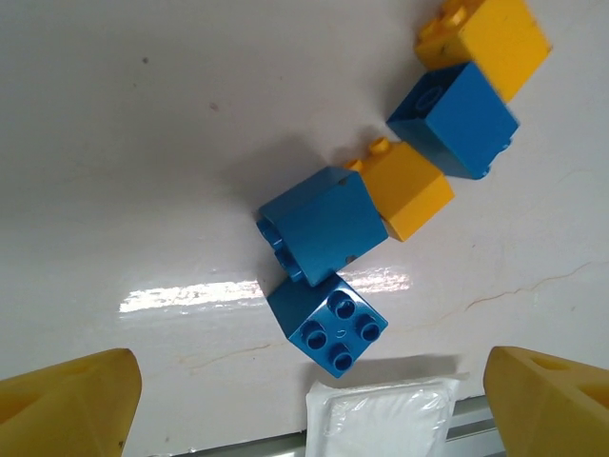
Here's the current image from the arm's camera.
1. Drag the blue plastic brick @ 453,118 horizontally toward the nearest side edge of the frame. Which of its sides is at the front, left or right?
Right
2. Which way do you tap the small blue brick @ 326,319, right or left in this view, to open the gap between it and the blue plastic brick @ 453,118?
Left
